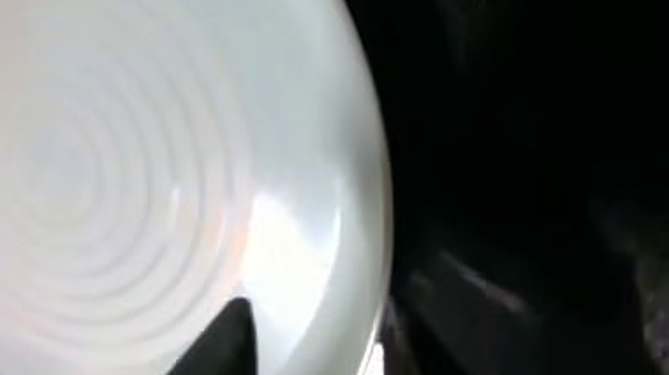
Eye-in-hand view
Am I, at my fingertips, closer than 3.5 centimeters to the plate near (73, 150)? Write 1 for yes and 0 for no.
0

